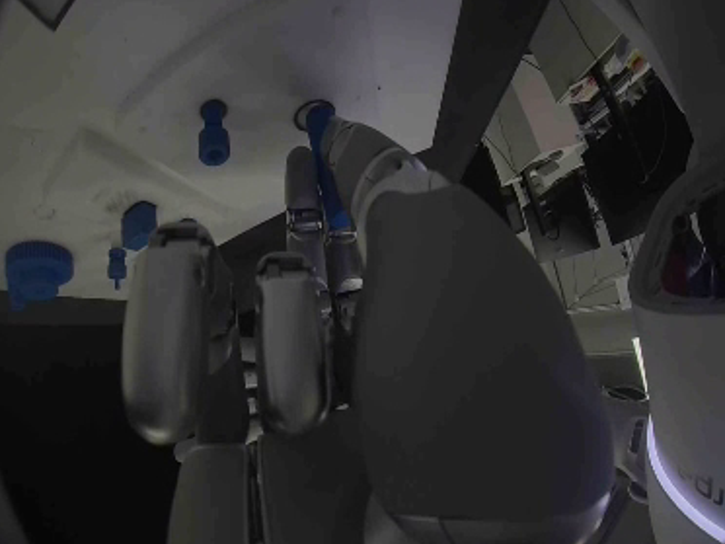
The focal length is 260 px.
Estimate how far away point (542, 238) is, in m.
1.457
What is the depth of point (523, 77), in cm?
120.7
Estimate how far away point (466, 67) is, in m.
0.153
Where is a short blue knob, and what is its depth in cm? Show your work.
Location: (217, 133)
Edges: (214, 100), (214, 166)
Size in the image = 166 - 100 = 66 px
Actual size ≈ 2.4 cm
Distance = focal length × actual size / size in the image = 260 × 2.4 / 66 = 9.5 cm
